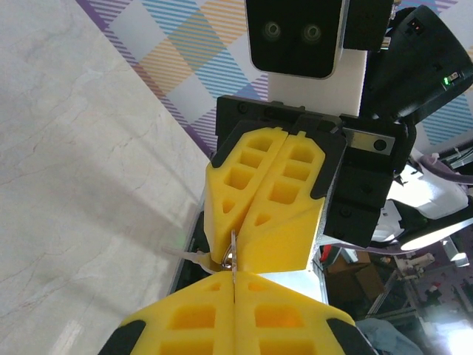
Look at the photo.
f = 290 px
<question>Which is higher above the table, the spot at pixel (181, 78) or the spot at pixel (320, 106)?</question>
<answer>It's the spot at pixel (320, 106).</answer>
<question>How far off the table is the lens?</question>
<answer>The camera is at 0.304 meters.</answer>
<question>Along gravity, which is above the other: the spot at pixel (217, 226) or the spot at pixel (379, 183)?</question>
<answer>It's the spot at pixel (379, 183).</answer>
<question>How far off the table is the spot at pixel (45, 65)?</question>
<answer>It's 0.000 meters up.</answer>
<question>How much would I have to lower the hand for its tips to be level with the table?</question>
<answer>I'd estimate 0.252 meters.</answer>
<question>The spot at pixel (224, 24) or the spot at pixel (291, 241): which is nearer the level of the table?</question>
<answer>The spot at pixel (224, 24) is lower.</answer>
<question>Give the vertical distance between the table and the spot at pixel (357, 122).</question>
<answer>It's 0.308 meters up.</answer>
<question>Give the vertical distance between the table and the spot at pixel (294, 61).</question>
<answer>It's 0.296 meters up.</answer>
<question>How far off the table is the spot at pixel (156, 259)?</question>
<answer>Its height is 0.000 meters.</answer>
